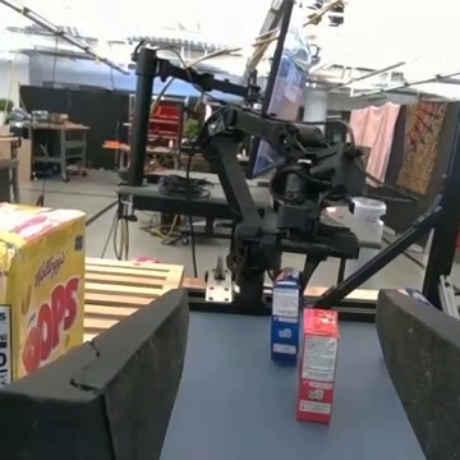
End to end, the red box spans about 13.3 centimeters.
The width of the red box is 4.0 centimeters.
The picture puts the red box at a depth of 48.3 centimeters.
